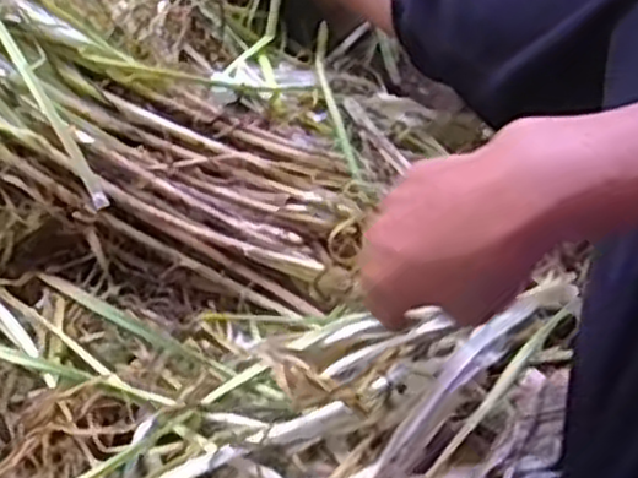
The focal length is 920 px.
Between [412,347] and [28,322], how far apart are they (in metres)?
0.241

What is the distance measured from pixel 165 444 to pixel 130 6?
31.7 centimetres

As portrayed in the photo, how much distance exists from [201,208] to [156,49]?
0.131m

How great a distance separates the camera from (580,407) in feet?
1.812

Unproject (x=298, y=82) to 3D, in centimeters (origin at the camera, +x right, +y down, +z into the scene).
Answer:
(-1.8, -12.3, 71.0)

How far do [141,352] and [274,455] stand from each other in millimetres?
112

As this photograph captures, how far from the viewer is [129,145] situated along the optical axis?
61.1cm

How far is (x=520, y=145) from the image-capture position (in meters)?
0.408

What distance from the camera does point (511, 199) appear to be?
1.296ft

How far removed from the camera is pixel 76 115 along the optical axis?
0.608 m

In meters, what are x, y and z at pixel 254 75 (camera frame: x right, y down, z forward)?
(-0.051, -0.127, 0.696)

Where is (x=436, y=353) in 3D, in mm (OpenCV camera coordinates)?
(67, 67, 572)

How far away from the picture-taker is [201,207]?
61.0 centimetres

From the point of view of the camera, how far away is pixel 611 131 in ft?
1.292

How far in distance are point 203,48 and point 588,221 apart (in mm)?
399

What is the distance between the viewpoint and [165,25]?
678 millimetres

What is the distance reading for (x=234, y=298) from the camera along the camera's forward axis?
24.47 inches
